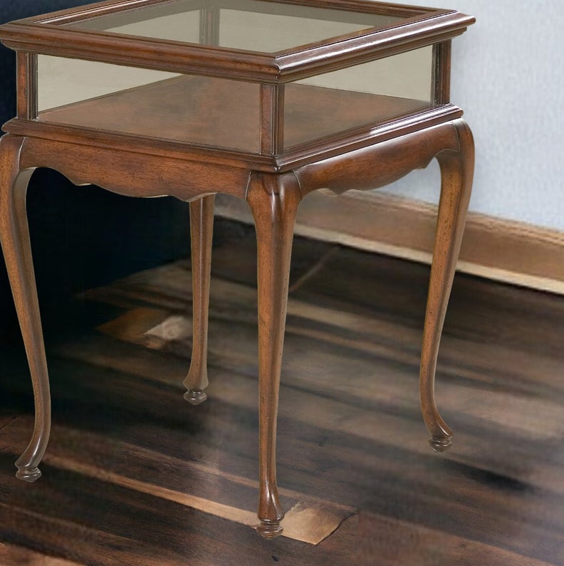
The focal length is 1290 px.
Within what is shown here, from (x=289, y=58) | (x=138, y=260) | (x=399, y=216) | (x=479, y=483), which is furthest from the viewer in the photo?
(x=399, y=216)

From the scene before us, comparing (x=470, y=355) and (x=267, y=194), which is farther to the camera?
(x=470, y=355)

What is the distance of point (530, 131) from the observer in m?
2.15

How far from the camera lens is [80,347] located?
1.96 meters

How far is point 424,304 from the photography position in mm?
2178

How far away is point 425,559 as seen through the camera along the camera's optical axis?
55.8 inches

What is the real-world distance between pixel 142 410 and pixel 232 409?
0.12 meters

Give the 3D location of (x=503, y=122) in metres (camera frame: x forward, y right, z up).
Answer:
(2.18, 0.37, 0.27)

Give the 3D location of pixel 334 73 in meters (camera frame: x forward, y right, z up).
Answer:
(1.38, 0.06, 0.22)

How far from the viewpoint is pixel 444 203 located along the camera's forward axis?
1.56 m

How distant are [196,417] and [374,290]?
0.57m

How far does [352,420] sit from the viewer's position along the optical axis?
5.75 feet

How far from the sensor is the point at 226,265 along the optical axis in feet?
7.62

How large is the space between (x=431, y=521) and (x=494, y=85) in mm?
925

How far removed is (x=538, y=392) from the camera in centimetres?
184

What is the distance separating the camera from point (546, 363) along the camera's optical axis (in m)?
1.94

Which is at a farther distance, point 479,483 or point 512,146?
point 512,146

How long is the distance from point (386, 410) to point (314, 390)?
0.12 metres

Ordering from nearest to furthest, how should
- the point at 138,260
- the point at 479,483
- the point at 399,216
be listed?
1. the point at 479,483
2. the point at 138,260
3. the point at 399,216

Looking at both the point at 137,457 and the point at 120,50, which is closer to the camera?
the point at 120,50

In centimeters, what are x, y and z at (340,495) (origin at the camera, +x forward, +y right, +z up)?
(155, 7, -26)

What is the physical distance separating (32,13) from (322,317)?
0.72m

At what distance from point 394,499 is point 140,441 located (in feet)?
1.15
